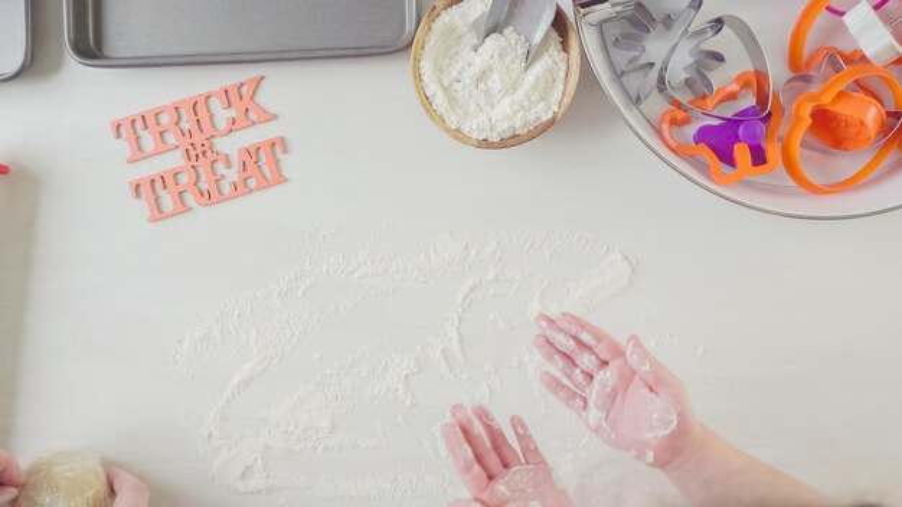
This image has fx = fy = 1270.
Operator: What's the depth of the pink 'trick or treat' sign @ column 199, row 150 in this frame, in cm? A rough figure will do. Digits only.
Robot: 93
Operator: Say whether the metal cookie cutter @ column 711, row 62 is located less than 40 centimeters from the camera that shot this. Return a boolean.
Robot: False
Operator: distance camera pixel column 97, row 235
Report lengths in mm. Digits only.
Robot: 938
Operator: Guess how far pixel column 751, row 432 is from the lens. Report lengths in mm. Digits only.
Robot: 915
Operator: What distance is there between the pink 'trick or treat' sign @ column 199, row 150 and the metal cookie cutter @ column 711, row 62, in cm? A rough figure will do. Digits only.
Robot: 37
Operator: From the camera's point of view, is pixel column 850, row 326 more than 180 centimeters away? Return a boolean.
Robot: False
